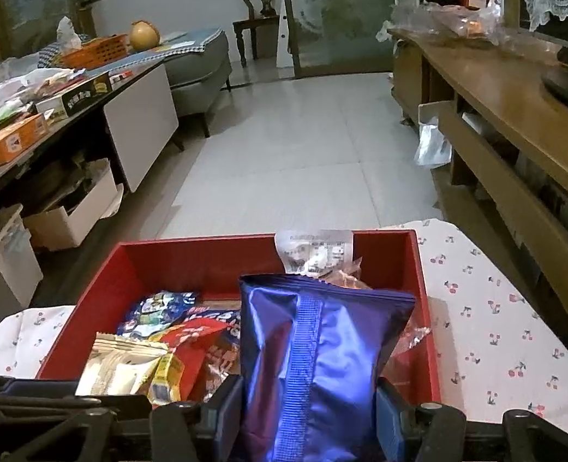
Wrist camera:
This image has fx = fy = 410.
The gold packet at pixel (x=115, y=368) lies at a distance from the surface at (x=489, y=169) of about 54.4 cm.
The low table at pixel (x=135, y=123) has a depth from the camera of 115.8 cm.
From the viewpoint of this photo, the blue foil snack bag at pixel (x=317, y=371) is 13.2 cm away.
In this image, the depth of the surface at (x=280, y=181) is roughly 125.4 cm.
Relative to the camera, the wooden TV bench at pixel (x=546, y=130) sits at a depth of 39.2 cm.
